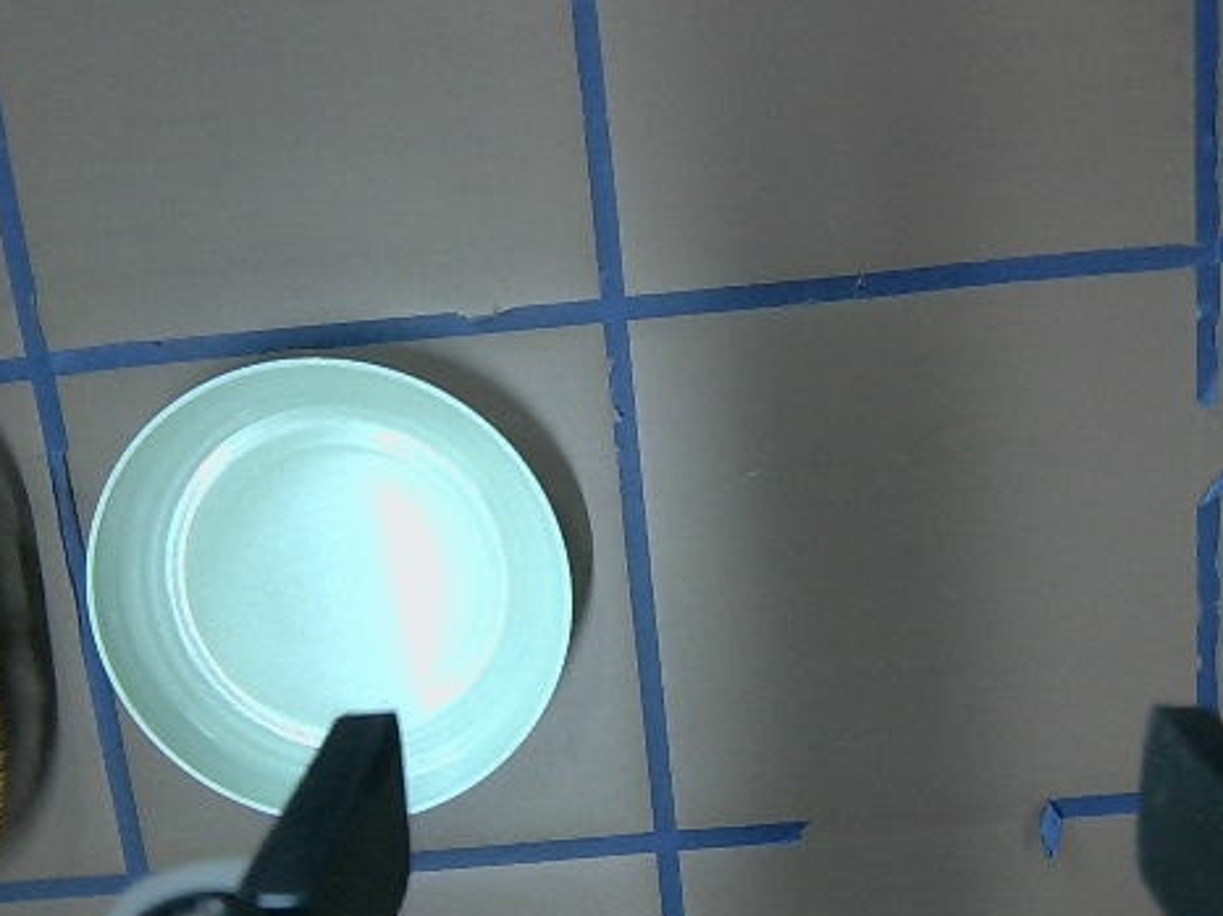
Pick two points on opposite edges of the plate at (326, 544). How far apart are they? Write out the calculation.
Physical size ≈ 19.6 cm
Opposite edges: (87, 590), (568, 581)
Size in the image = √((568 − 87)² + (590 − 581)²) = 481 px
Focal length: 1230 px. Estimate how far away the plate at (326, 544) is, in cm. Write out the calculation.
Depth = focal length × physical size / size in the image = 1230 × 19.6 / 481 = 50.1 cm
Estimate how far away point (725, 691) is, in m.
0.529
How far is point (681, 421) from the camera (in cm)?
50.6
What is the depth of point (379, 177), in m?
0.488
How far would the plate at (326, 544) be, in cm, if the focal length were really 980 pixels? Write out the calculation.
Depth = focal length × physical size / size in the image = 980 × 19.6 / 481 = 39.9 cm
